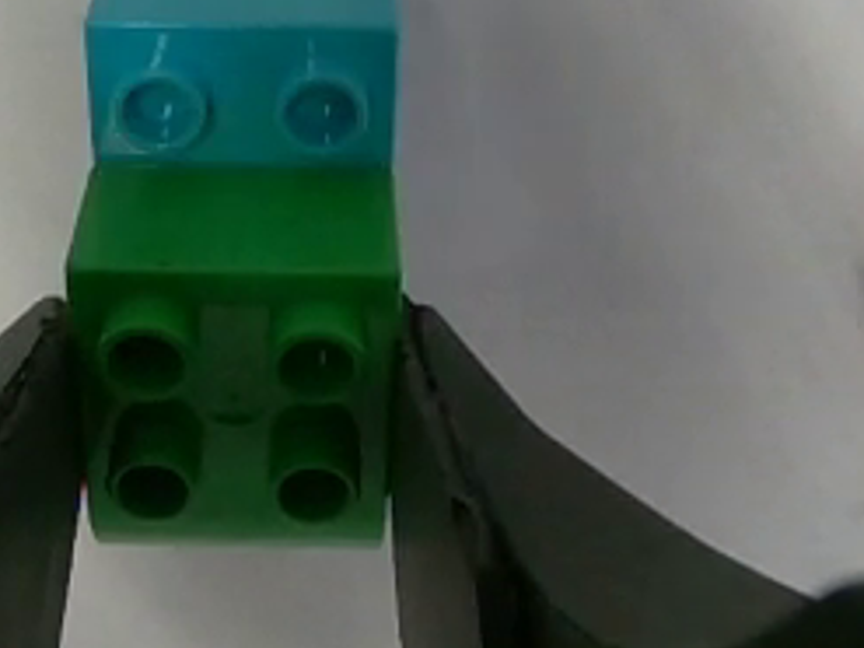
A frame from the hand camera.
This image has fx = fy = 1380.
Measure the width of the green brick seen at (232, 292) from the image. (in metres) 0.029
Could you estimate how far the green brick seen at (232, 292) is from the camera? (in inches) 5.1
